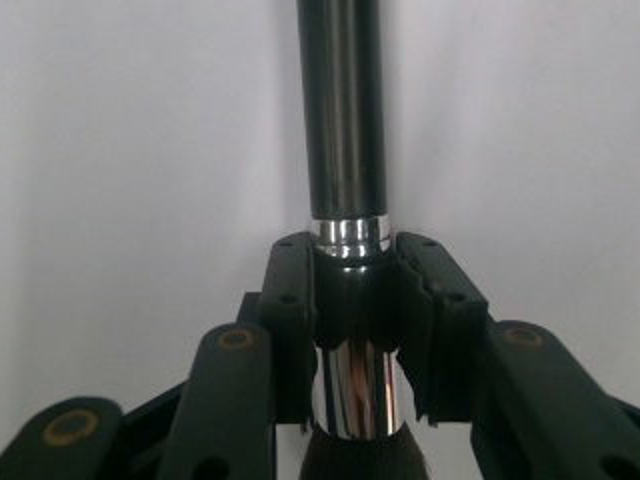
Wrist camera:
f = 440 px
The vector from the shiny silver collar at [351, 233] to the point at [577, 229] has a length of 6.6 cm.
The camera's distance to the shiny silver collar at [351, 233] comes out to 8.3 cm.
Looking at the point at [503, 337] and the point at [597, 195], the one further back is the point at [597, 195].
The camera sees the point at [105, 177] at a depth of 11.6 cm.
